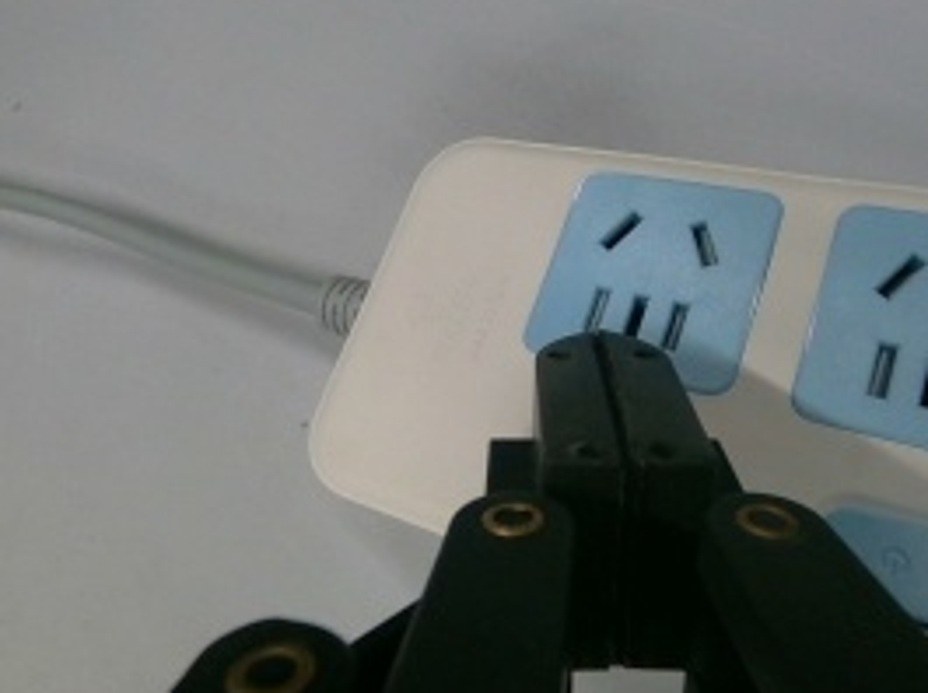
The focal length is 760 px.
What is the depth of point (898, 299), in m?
0.104
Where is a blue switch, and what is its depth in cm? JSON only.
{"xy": [905, 561], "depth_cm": 9.2}
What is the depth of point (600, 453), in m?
0.074
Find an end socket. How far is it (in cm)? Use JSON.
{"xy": [663, 271], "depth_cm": 11.8}
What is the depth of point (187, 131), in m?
0.218
